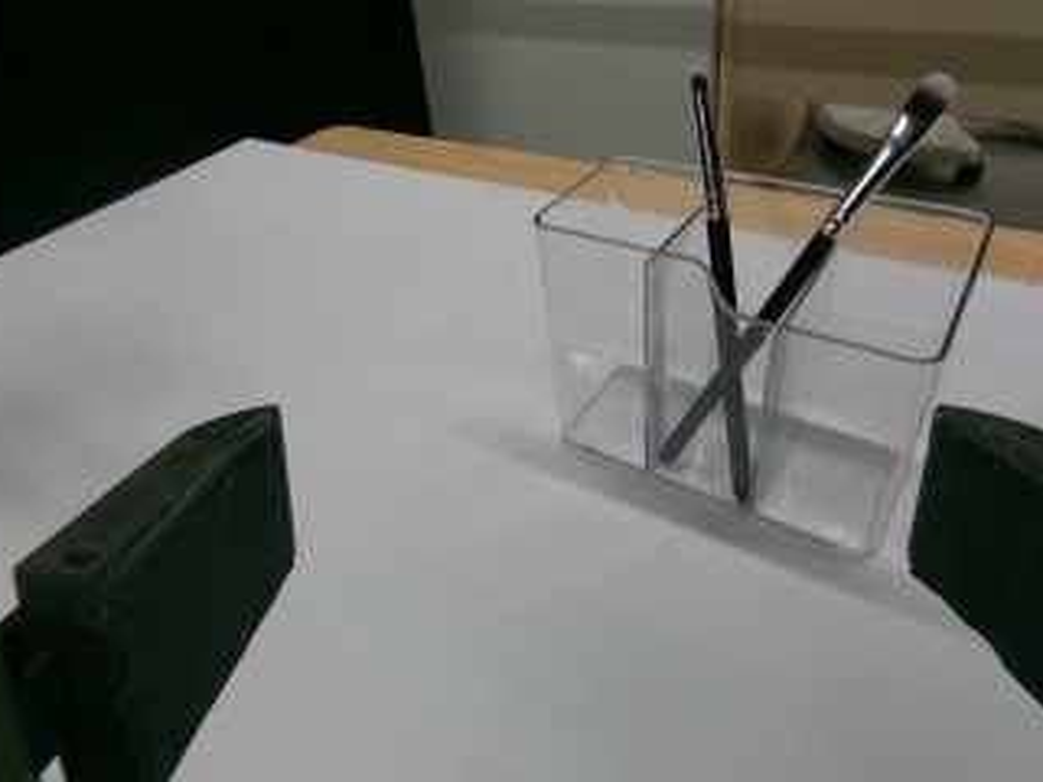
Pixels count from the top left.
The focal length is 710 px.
<question>Estimate the organizer's real width, not how big it looks in the image. Use cm. No need to be exact. Write numbers in words.</question>
<answer>twelve centimetres</answer>
<question>Give me the depth of the organizer. Use cm. No need to be exact. Write numbers in words.</question>
<answer>twenty centimetres</answer>
